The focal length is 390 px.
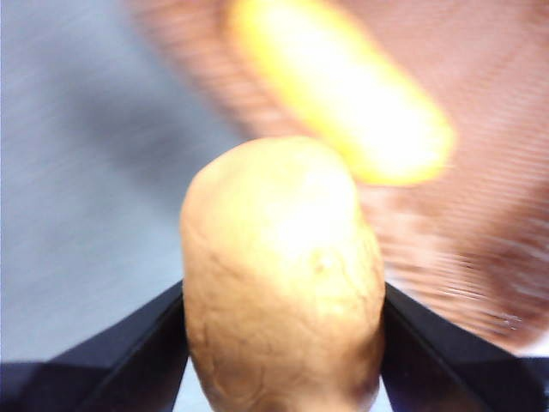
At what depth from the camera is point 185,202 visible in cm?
9.8

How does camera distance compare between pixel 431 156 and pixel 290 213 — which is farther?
pixel 431 156

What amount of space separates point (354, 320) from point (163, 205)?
23.9 cm

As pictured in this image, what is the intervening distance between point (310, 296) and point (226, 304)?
0.019 m

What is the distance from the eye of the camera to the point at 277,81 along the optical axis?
0.220 m

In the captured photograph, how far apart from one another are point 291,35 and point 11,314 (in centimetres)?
25.4

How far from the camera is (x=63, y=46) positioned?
12.20 inches

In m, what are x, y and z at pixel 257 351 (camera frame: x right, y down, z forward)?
(-0.005, 0.032, 0.086)

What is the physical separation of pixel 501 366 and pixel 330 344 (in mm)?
34

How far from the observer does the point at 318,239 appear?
8.7 centimetres

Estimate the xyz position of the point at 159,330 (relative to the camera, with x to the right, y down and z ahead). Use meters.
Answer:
(-0.030, 0.031, 0.096)

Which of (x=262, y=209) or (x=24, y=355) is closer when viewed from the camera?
(x=262, y=209)

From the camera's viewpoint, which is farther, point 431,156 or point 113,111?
point 113,111

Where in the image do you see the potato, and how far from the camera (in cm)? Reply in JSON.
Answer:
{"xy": [283, 284], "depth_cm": 8.4}

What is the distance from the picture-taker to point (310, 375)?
0.087 m

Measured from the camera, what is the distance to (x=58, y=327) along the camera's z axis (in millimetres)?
267

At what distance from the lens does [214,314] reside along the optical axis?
89 mm

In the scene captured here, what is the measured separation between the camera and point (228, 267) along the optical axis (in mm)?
85
